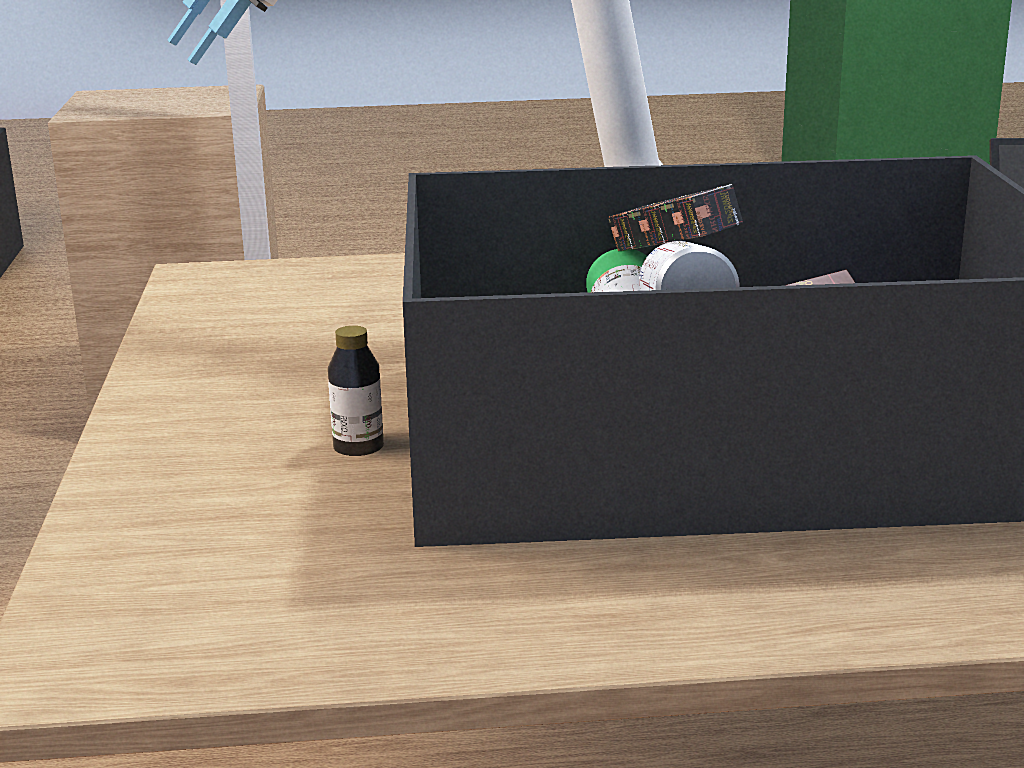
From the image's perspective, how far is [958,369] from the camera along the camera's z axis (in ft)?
3.916

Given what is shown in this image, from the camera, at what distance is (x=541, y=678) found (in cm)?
104.9

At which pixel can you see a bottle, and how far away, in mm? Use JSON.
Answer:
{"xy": [355, 394], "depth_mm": 1372}

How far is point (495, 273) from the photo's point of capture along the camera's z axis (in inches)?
61.15

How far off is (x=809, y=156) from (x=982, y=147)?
0.487 meters

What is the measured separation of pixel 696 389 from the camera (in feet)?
3.898

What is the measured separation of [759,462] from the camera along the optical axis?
3.993ft

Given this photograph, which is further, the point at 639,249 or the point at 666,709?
the point at 639,249

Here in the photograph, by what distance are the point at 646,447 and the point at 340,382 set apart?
323 mm

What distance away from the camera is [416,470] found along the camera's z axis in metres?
1.203

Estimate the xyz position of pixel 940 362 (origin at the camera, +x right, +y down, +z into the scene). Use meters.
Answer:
(0.351, -0.018, 1.190)

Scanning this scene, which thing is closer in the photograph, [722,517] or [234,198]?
[722,517]

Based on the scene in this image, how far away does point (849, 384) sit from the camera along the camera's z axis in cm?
119.4

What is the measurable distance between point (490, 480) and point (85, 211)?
1.739 meters

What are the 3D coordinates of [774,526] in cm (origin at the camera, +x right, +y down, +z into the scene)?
(22.4, 12.2, 124.2)

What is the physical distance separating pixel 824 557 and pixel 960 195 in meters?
0.534

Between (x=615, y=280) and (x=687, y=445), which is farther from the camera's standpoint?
(x=615, y=280)

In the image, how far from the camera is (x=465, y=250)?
1541 millimetres
